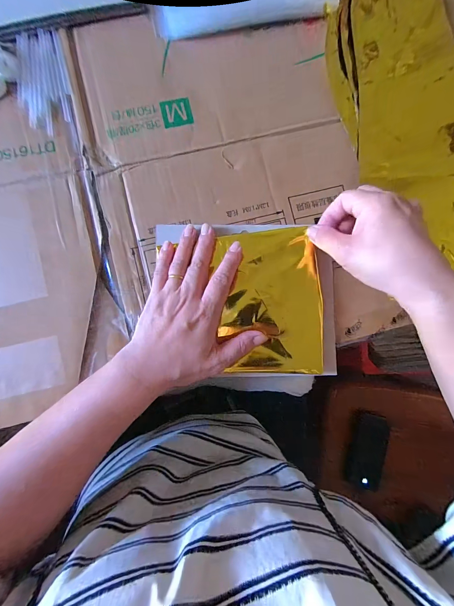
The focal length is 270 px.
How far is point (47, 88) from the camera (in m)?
0.30
